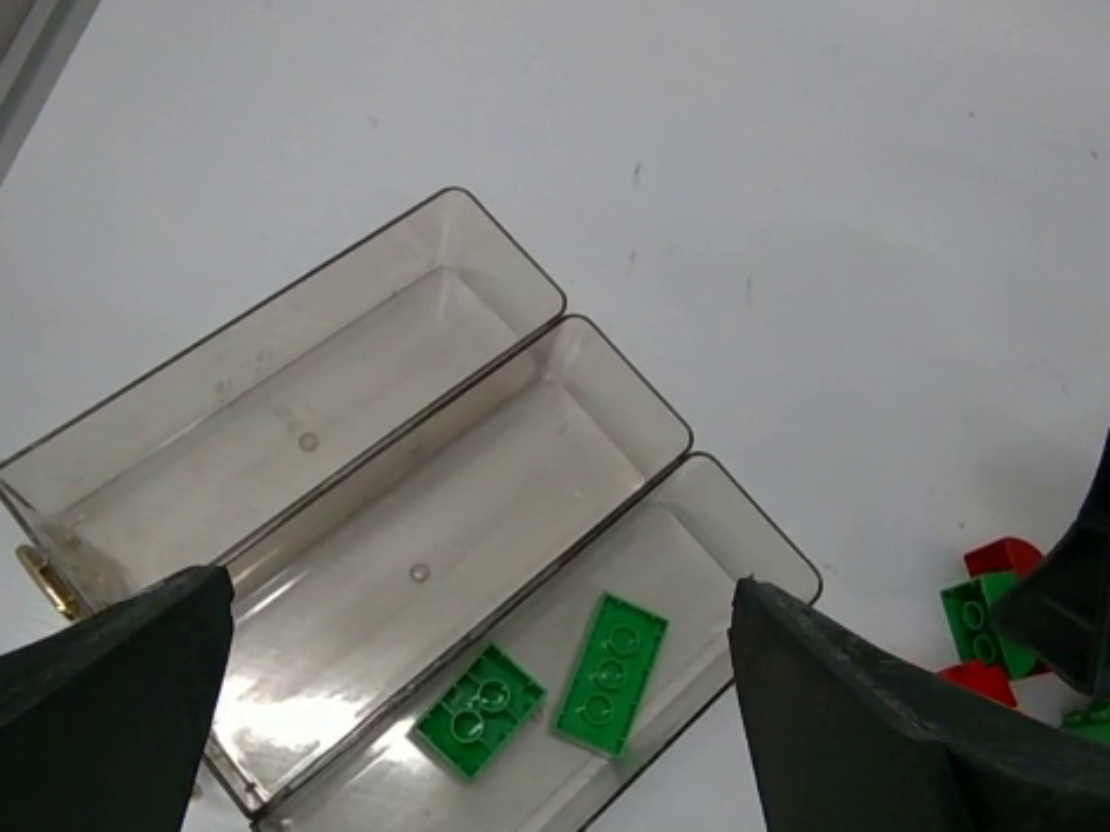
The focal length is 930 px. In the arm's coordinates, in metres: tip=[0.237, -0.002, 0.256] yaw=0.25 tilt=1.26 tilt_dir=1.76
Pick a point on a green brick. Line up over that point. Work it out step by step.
Green brick: pixel (970, 600)
Spot straight below the gripper: (393, 749)
Error right in the image ≈ 0.264 m
Error up in the image ≈ 0.071 m
Image right, in the arm's axes = (cos(yaw), sin(yaw)) = (cos(0.25), sin(0.25)) = (0.969, 0.247)
Image up, in the arm's axes = (-sin(yaw), cos(yaw)) = (-0.247, 0.969)
Move = error right × image right + error up × image up = 0.264 × (0.969, 0.247) + 0.071 × (-0.247, 0.969) = (0.238, 0.134) m
Goal = tip + move = (0.237, -0.002) + (0.238, 0.134) = (0.475, 0.132) m
Distance to move = √(0.238² + 0.134²) = 0.273 m
Lined up before moving (within 0.02 m)? 0.273 ≥ 0.02, so no
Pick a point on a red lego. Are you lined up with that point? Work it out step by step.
Red lego: pixel (991, 673)
Spot straight below the gripper: (393, 749)
Error right in the image ≈ 0.255 m
Error up in the image ≈ 0.034 m
Image right, in the arm's axes = (cos(yaw), sin(yaw)) = (cos(0.25), sin(0.25)) = (0.969, 0.247)
Image up, in the arm's axes = (-sin(yaw), cos(yaw)) = (-0.247, 0.969)
Move = error right × image right + error up × image up = 0.255 × (0.969, 0.247) + 0.034 × (-0.247, 0.969) = (0.239, 0.096) m
Goal = tip + move = (0.237, -0.002) + (0.239, 0.096) = (0.476, 0.094) m
Distance to move = √(0.239² + 0.096²) = 0.258 m
Lined up (within 0.02 m)? 0.258 ≥ 0.02, so no
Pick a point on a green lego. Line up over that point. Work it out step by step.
Green lego: pixel (624, 638)
Spot straight below the gripper: (393, 749)
Error right in the image ≈ 0.097 m
Error up in the image ≈ 0.048 m
Image right, in the arm's axes = (cos(yaw), sin(yaw)) = (cos(0.25), sin(0.25)) = (0.969, 0.247)
Image up, in the arm's axes = (-sin(yaw), cos(yaw)) = (-0.247, 0.969)
Move = error right × image right + error up × image up = 0.097 × (0.969, 0.247) + 0.048 × (-0.247, 0.969) = (0.082, 0.070) m
Goal = tip + move = (0.237, -0.002) + (0.082, 0.070) = (0.319, 0.068) m
Distance to move = √(0.082² + 0.070²) = 0.108 m
Lined up before moving (within 0.02 m)? 0.108 ≥ 0.02, so no
